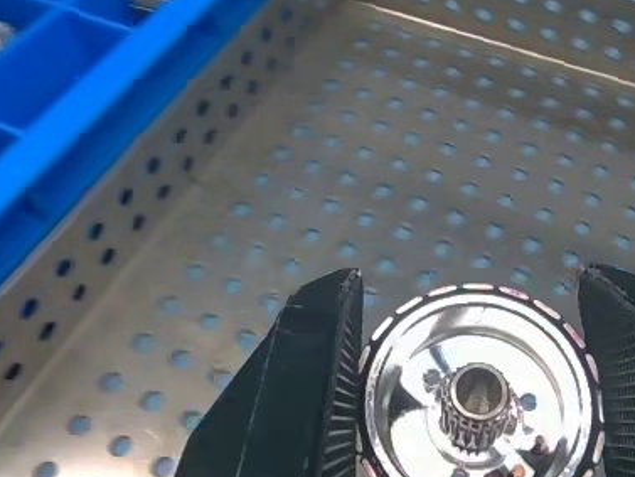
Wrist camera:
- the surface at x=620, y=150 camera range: 290 mm.
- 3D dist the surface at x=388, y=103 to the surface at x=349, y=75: 26 mm.
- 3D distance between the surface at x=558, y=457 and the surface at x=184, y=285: 189 mm.
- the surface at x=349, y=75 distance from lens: 321 mm.
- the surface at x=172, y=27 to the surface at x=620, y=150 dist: 199 mm.
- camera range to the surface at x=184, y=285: 260 mm.
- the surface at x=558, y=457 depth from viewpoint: 91 mm.
